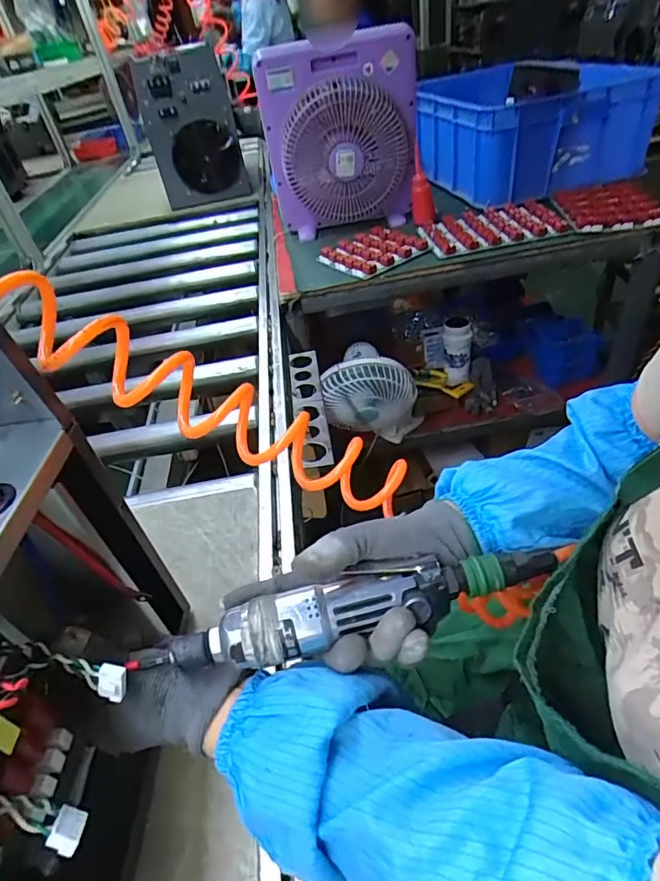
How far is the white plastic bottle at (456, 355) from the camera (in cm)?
125.9
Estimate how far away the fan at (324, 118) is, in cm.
103.1
